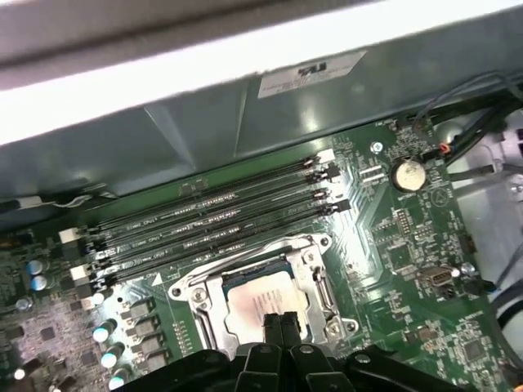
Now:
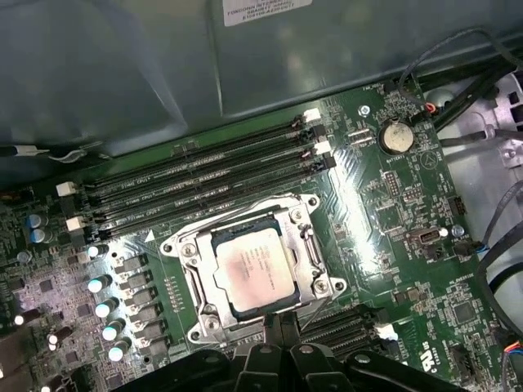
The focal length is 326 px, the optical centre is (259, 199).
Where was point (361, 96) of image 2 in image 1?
[373, 132]
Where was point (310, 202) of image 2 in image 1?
[322, 243]
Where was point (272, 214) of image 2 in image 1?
[284, 256]
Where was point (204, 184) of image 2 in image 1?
[214, 226]
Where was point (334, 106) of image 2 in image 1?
[346, 143]
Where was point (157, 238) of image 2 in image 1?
[165, 281]
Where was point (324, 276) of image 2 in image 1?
[336, 318]
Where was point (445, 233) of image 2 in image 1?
[457, 274]
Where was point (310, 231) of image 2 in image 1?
[323, 273]
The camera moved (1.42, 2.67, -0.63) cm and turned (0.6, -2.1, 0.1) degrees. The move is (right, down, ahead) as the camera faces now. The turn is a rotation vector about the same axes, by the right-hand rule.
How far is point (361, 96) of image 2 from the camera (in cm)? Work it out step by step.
Same point in image 1: (373, 132)
Lens distortion: small
With the camera's turn undone = (373, 132) rotated by (-0.6, 2.1, -0.1) degrees = (386, 134)
Parallax in y = 134 - 96 = 38 px
Pixels from centre = 134 - 199 = -65 px
Depth = (focal length · move down - pixels from centre · move ahead) / parallax = (326 · 2.67 - (-65) · (-0.63)) / 38 = (870.42 - 40.95) / 38 = 829.47 / 38 = 21.8 cm
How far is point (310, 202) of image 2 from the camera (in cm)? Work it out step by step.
Same point in image 1: (322, 243)
Lens distortion: small
With the camera's turn undone = (322, 243) rotated by (-0.6, 2.1, -0.1) degrees = (335, 247)
Parallax in y = 247 - 202 = 45 px
Pixels from centre = 247 - 199 = 48 px
Depth = (focal length · move down - pixels from centre · move ahead) / parallax = (326 · 2.67 - 48 · (-0.63)) / 45 = (870.42 - (-30.24)) / 45 = 900.66 / 45 = 20.0 cm
